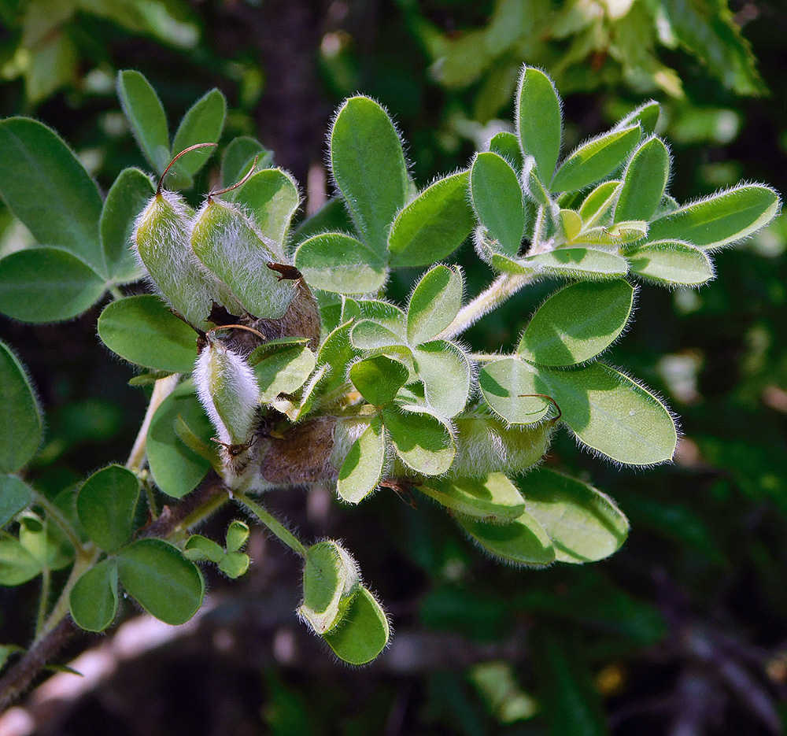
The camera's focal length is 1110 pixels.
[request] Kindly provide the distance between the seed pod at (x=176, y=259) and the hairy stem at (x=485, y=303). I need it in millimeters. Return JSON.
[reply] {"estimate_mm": 36}
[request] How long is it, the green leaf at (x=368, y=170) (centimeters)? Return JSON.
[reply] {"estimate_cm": 2.4}
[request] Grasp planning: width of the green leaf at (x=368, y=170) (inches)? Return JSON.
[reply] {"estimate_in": 0.4}
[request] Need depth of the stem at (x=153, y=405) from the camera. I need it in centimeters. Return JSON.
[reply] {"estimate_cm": 14.0}
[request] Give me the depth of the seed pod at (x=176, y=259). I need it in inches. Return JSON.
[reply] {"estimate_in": 4.8}
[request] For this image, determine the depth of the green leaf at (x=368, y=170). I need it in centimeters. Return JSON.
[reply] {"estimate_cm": 13.7}
